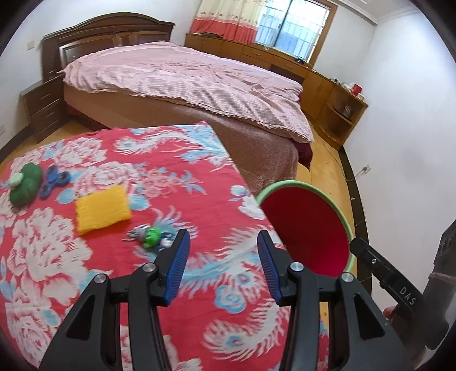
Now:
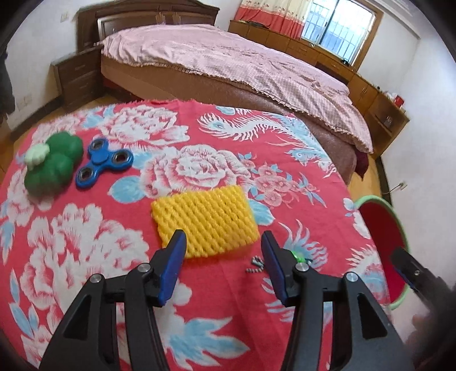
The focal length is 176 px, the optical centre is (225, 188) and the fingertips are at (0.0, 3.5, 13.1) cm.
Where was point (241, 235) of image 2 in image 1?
[117, 215]
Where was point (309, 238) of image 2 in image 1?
[179, 219]
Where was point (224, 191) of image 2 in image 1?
[111, 189]
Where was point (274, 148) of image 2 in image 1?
[167, 155]
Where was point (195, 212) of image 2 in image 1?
[94, 205]
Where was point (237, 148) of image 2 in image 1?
[136, 160]
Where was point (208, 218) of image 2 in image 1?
[100, 207]
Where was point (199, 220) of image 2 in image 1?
[96, 209]
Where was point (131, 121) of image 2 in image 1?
[72, 151]
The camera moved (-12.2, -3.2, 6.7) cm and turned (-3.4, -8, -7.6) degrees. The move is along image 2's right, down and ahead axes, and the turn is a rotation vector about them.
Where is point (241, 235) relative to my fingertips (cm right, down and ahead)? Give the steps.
Match in image 1: (117, 215)
Lens distortion: too large to triangulate
Depth by eye ≈ 13.9 cm
Right of the camera = (x - centre x) × depth / focal length = (241 - 225) × 13.9 / 176 = 1.3 cm
Down from the camera = (y - centre y) × depth / focal length = (235 - 188) × 13.9 / 176 = 3.7 cm
From the fingertips = (right, down, depth) - fingertips = (1.3, 3.7, 13.9) - (0.0, 3.5, 13.1) = (1.3, 0.2, 0.8) cm
Between the fingers? maybe
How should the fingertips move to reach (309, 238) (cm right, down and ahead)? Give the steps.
Match in image 1: (179, 219)
Lens distortion: too large to triangulate
Depth by eye ≈ 16.6 cm
Right of the camera ≈ 8.9 cm
Down from the camera ≈ 5.3 cm
From the fingertips = (right, down, depth) - fingertips = (8.9, 5.3, 16.6) - (0.0, 3.5, 13.1) = (8.9, 1.8, 3.5) cm
Between the fingers? no
